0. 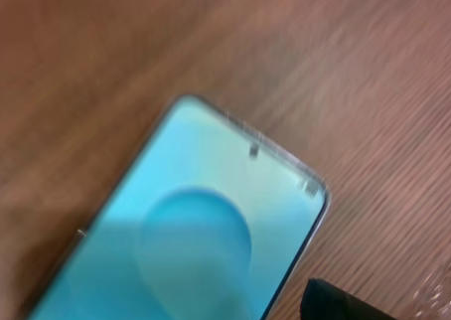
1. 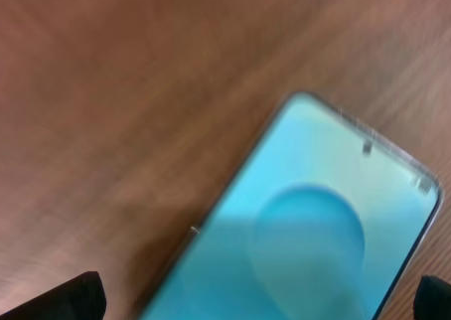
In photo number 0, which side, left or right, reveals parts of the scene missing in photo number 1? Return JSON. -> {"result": "right"}
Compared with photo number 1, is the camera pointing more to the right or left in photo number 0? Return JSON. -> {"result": "right"}
